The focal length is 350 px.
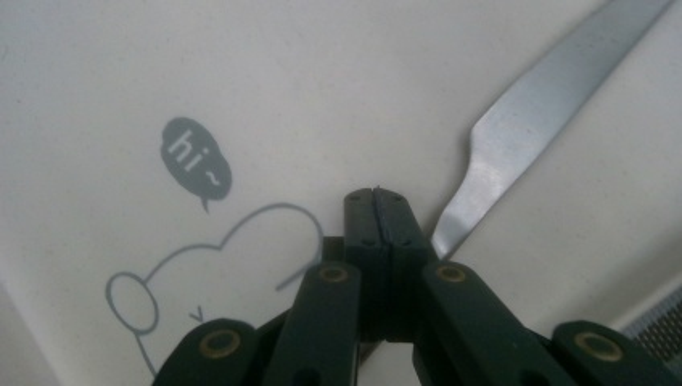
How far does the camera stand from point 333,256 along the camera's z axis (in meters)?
0.082

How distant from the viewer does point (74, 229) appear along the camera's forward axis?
0.394 feet

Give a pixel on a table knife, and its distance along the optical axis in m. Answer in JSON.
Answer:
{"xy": [549, 105], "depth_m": 0.114}

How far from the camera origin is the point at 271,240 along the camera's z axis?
11.6cm

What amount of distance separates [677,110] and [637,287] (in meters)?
0.058

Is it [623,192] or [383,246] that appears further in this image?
[623,192]

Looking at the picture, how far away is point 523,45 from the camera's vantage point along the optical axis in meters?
0.116

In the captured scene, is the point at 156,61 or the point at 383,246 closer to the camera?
the point at 383,246

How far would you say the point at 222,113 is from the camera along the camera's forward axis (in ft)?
0.396

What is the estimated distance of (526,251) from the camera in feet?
0.364

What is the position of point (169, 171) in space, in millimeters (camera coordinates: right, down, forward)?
(-59, -7, 120)

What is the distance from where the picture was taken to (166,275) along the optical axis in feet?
0.383

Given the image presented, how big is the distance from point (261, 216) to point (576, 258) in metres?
0.102

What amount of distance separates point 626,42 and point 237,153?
0.440ft

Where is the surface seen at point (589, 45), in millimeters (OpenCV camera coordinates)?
(82, -49, 114)

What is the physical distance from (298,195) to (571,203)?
8.8cm

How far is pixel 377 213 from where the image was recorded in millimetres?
87
